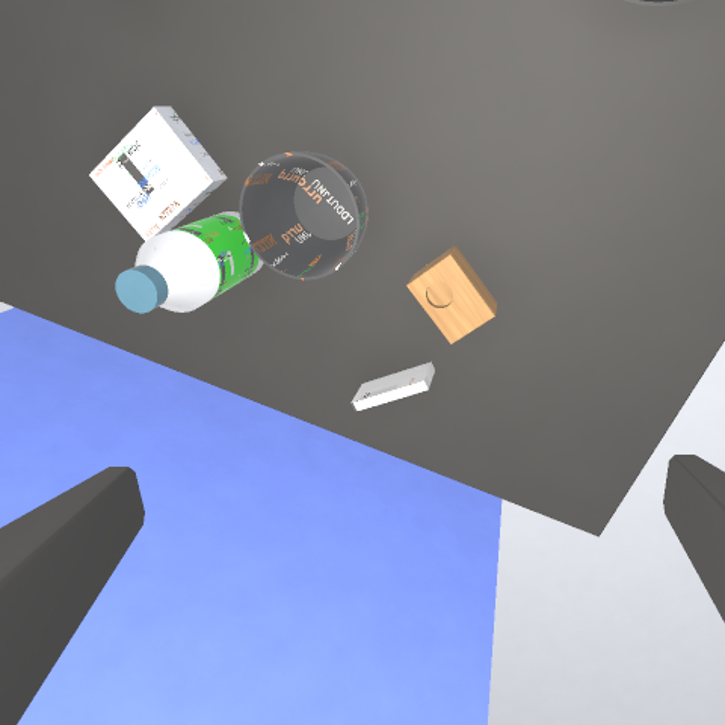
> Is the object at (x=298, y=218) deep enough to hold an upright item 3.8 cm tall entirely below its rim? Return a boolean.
true
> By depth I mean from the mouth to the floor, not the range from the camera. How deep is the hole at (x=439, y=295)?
about 0.6 cm
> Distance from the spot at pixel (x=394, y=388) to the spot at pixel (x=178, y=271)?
about 19.7 cm
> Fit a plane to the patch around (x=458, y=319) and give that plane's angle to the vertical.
about 90°
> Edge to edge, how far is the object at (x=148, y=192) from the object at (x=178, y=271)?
about 1.6 cm
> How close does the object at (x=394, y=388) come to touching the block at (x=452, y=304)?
about 3.8 cm
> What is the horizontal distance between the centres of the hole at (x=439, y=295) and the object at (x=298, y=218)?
about 11.8 cm
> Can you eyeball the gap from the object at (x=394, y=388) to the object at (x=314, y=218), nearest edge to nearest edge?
about 11.8 cm
